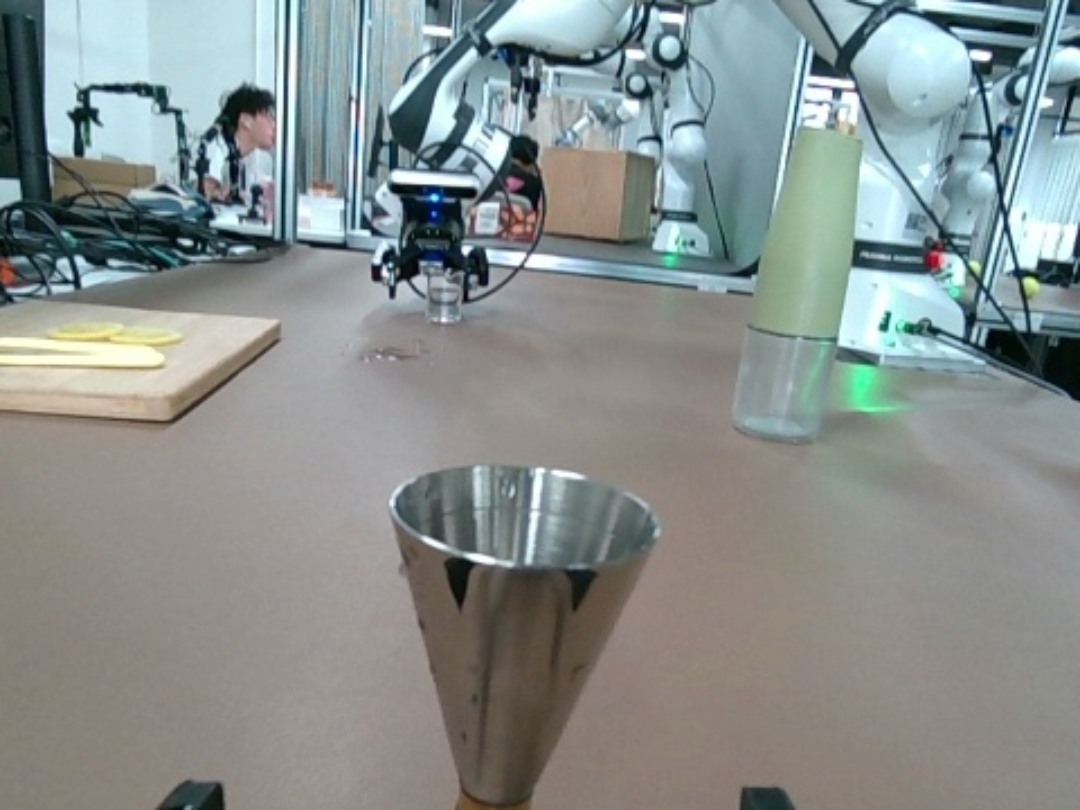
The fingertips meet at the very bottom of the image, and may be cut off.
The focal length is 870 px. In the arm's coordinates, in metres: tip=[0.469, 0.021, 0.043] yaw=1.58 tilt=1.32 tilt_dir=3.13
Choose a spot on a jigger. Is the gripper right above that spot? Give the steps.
Jigger: at (484, 599)
Going straight down, the gripper lands at: (486, 802)
Offset right in the picture ≈ -0.003 m
Offset up in the picture ≈ -0.010 m (as if seen from straight overhead; perspective puts the point's pixel above the landing spot)
Picture right, in the arm's axes = (cos(yaw), sin(yaw)) = (cos(1.58), sin(1.58)) = (-0.009, 1.000)
Picture up, in the arm's axes = (-sin(yaw), cos(yaw)) = (-1.000, -0.009)
Move = offset right × picture right + offset up × picture up = -0.003 × (-0.009, 1.000) + (-0.010) × (-1.000, -0.009) = (0.010, -0.003) m
New position = tip + move = (0.469, 0.021) + (0.010, -0.003) = (0.479, 0.018) m
Distance to move = √(0.010² + (-0.003)²) = 0.010 m
Lined up (within 0.02 m)? 0.010 < 0.02, so yes
